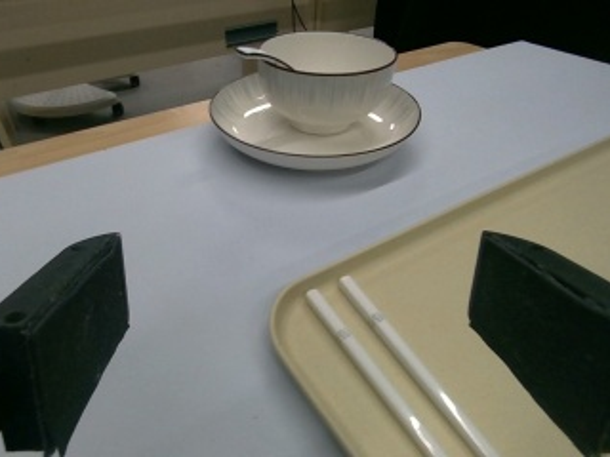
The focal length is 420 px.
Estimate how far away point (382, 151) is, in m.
0.303
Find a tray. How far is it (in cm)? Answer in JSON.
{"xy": [580, 206], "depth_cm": 28.8}
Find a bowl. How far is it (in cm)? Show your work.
Position in the image: (323, 92)
Opposite edges: (264, 83), (389, 83)
Span in pixels = 389 - 264 = 125 px
Physical span ≈ 9.9 cm
Distance from the camera = focal length · physical span / span in pixels = 420 · 9.9 / 125 = 33.3 cm
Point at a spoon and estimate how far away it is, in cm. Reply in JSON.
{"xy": [248, 52], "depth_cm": 29.7}
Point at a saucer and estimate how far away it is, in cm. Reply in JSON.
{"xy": [254, 128], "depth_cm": 37.4}
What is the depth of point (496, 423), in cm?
17.6
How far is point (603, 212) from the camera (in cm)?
28.3
